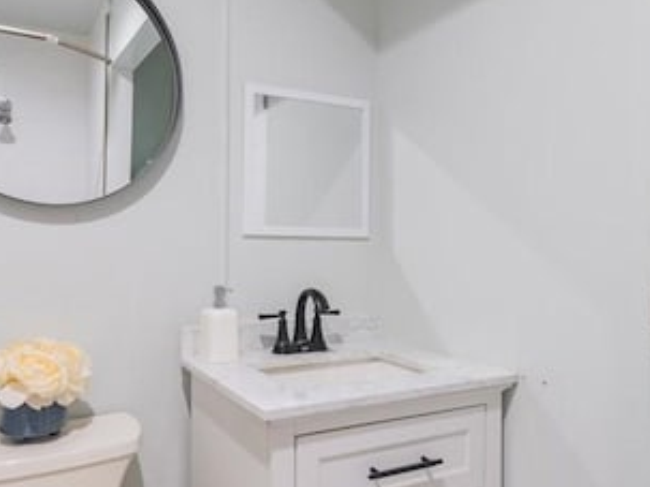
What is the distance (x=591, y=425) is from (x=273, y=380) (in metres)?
0.67

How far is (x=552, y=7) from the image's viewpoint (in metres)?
1.26

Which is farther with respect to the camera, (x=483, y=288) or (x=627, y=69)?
(x=483, y=288)

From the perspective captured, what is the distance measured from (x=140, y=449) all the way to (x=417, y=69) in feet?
4.43

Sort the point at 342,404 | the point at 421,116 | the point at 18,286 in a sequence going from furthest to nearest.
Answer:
the point at 421,116
the point at 18,286
the point at 342,404

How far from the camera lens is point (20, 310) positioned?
120 centimetres

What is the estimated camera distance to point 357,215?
1729 millimetres

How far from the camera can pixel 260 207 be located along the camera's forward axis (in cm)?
155

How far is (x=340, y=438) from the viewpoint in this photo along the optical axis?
3.43 ft

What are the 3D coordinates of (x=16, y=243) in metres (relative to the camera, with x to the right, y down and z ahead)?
(-0.77, 0.00, 1.21)

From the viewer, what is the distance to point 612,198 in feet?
3.76

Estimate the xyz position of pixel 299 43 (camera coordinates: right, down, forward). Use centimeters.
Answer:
(-9, -61, 164)

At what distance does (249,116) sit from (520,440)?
111 cm

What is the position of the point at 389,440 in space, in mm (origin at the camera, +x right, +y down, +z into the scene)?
(125, 415, 1105)

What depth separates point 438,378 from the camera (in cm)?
121

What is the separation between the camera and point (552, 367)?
123cm

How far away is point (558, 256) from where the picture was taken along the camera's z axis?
48.3 inches

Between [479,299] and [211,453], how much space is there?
2.57 ft

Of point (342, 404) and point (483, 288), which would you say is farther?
point (483, 288)

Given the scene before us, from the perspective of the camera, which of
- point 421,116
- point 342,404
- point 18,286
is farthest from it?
point 421,116

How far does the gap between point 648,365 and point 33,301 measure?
135 centimetres

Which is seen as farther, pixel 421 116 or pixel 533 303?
pixel 421 116

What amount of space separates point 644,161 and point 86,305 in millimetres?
1285
